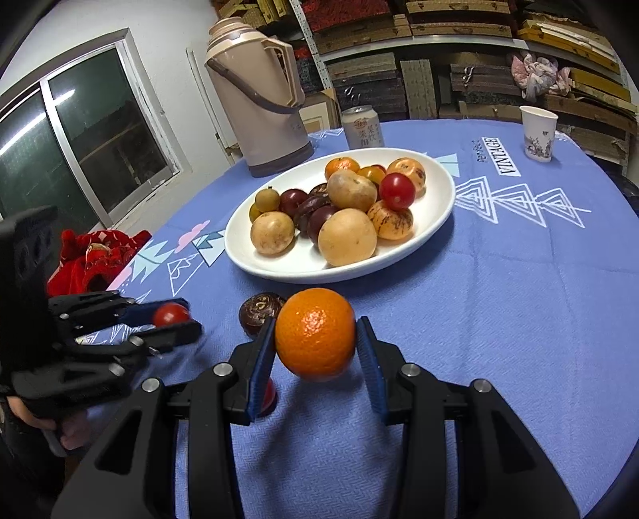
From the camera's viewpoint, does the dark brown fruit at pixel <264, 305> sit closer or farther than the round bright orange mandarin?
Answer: farther
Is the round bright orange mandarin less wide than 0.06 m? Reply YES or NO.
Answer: YES
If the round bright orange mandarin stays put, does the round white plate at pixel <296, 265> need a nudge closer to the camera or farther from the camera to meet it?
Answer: closer
